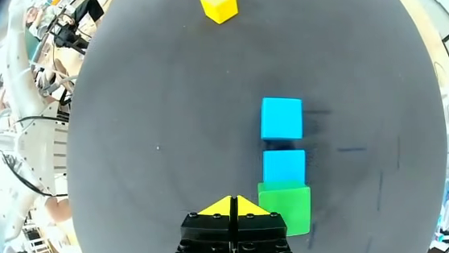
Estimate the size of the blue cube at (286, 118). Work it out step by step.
Real span: about 3.1 cm
Edges: (261, 118), (302, 118)
Span in the image = 302 - 261 = 41 px
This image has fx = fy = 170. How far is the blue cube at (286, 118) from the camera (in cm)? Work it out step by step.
Distance from the camera = focal length * real span / span in the image = 170 * 3.1 / 41 = 12.9 cm
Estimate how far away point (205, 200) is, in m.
0.151
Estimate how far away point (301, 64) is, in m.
0.155
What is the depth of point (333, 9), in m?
0.159
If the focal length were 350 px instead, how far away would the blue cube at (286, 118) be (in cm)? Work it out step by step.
Distance from the camera = focal length * real span / span in the image = 350 * 3.1 / 41 = 26.5 cm
